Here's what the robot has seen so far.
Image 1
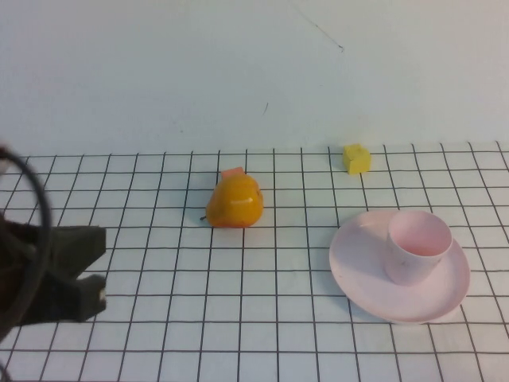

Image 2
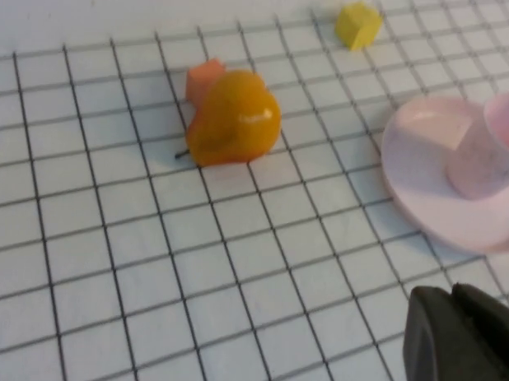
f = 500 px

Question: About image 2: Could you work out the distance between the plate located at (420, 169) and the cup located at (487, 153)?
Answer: about 3.1 inches

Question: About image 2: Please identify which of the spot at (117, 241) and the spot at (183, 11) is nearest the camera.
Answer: the spot at (117, 241)

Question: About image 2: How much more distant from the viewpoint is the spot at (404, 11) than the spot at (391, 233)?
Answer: about 8.2 inches

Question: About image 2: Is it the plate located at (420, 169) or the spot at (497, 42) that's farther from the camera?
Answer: the spot at (497, 42)

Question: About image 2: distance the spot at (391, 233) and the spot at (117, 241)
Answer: about 10.3 inches

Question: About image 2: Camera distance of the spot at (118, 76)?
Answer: about 21.1 inches

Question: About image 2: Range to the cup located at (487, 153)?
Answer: about 18.7 inches

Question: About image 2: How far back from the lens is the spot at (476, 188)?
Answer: about 20.2 inches

